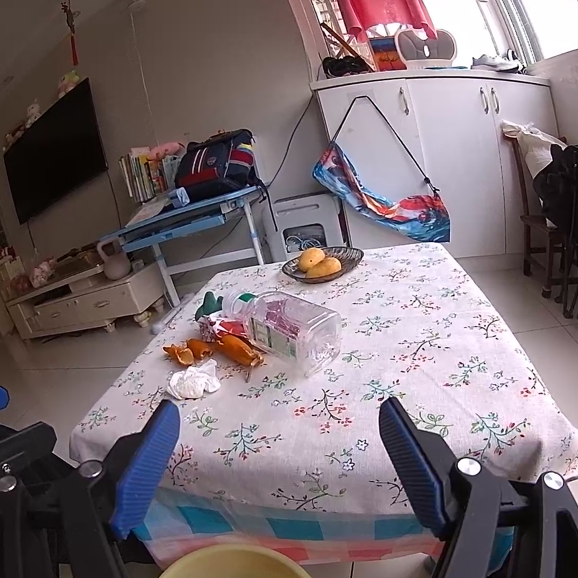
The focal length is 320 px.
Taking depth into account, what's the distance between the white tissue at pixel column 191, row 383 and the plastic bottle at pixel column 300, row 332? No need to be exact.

13 cm

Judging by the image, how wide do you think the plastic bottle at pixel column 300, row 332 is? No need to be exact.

7 cm

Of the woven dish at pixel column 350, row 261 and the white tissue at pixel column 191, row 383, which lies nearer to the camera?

the white tissue

